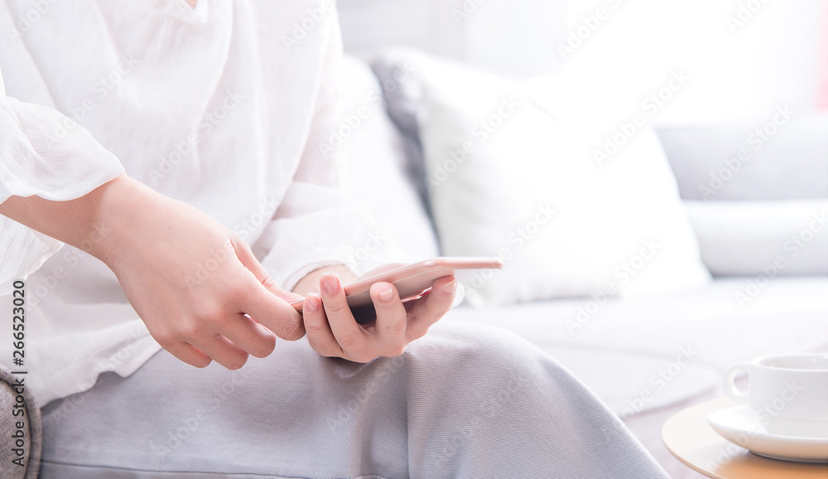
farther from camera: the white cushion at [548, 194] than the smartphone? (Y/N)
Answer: Y.
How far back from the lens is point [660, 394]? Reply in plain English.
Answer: Its depth is about 39.6 in.
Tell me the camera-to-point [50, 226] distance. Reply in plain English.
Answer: Looks like 25.4 in.
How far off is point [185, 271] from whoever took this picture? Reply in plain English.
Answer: It's 24.7 in away.
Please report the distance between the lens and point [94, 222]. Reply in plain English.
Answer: I'd say 25.5 in.
